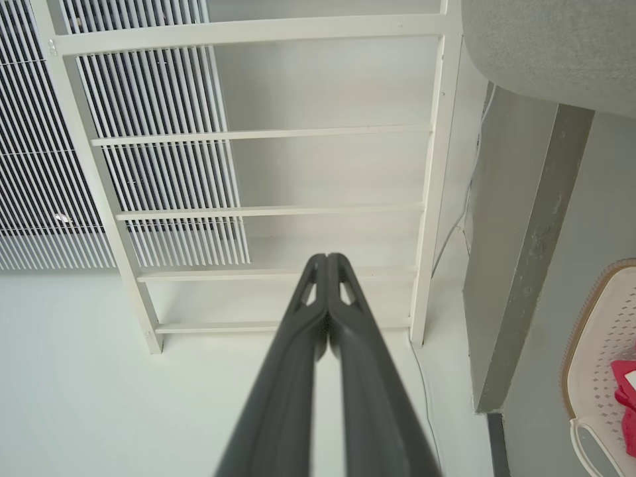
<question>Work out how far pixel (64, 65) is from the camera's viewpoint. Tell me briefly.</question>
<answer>The depth at pixel (64, 65) is 714 mm.</answer>
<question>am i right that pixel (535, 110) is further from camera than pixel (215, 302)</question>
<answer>No.</answer>
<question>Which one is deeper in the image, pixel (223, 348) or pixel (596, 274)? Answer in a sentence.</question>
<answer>Between pixel (596, 274) and pixel (223, 348), the one lying at greater depth is pixel (223, 348).</answer>
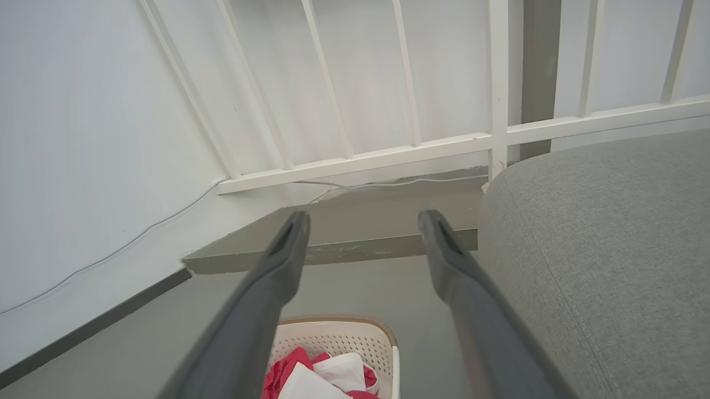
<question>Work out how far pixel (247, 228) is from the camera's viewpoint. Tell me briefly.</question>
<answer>The depth at pixel (247, 228) is 1018 mm.</answer>
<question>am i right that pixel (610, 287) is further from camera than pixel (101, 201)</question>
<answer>No.</answer>
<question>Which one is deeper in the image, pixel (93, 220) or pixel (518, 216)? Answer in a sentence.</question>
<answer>Between pixel (518, 216) and pixel (93, 220), the one lying at greater depth is pixel (93, 220).</answer>
